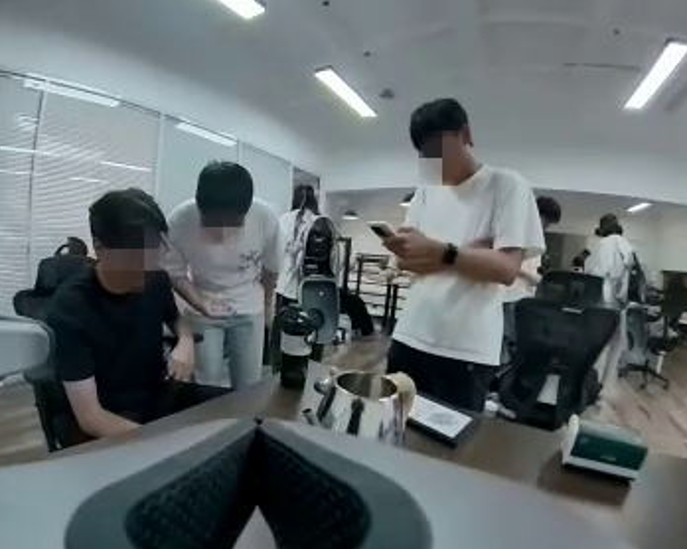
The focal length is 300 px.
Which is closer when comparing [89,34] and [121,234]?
[121,234]

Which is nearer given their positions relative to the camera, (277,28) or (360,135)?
(277,28)

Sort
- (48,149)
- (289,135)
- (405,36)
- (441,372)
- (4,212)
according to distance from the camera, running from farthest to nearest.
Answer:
1. (289,135)
2. (405,36)
3. (48,149)
4. (4,212)
5. (441,372)

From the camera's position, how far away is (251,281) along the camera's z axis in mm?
1238

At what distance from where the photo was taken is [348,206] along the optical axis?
533.7 cm

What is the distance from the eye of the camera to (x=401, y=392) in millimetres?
510

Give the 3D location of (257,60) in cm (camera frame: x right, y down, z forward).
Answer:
(-98.3, -283.4, 332.6)

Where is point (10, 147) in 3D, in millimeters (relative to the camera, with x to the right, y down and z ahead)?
(-2280, -956, 1190)

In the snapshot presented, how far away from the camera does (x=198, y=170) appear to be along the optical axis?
9.297ft

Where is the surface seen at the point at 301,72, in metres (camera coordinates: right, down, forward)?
(-0.456, -2.778, 3.644)

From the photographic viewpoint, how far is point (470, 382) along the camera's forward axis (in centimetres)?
93.5

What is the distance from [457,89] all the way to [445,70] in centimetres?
46.6

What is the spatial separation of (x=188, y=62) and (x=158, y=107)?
2.345 feet

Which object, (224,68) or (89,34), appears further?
(224,68)

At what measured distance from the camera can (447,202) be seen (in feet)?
3.47

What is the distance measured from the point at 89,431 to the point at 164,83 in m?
3.10

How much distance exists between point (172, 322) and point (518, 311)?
1.60m

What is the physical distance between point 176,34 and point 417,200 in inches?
123.36

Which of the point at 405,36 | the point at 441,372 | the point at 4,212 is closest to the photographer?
the point at 441,372

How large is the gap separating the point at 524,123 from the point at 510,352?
3679 millimetres

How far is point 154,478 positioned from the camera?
0.05 metres

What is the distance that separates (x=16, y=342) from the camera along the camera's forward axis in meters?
0.09

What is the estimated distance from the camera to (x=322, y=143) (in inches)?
201.38
